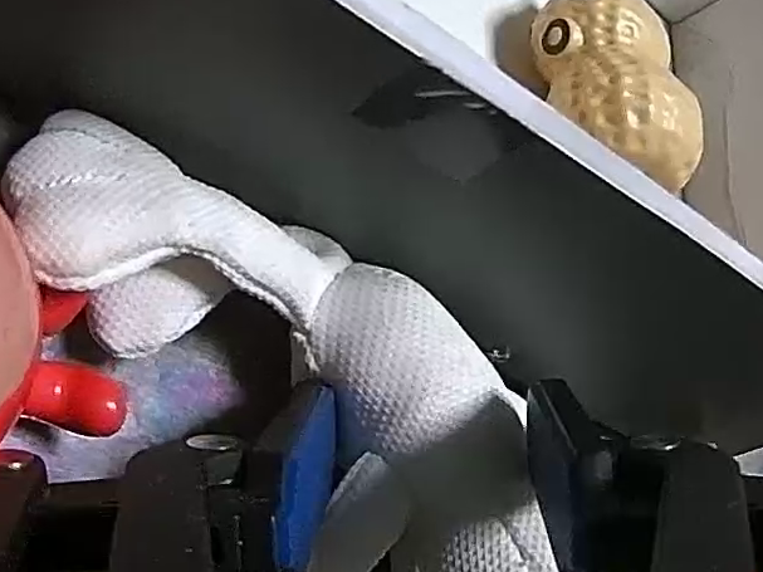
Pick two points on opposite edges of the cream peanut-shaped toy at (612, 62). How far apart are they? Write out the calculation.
Actual size: about 5.9 cm
Opposite edges: (541, 9), (705, 132)
Size in the image = sqrt((705 - 541)^2 + (132 - 9)^2) = 205 px
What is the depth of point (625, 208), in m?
0.161
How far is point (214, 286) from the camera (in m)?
0.157
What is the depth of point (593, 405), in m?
0.226
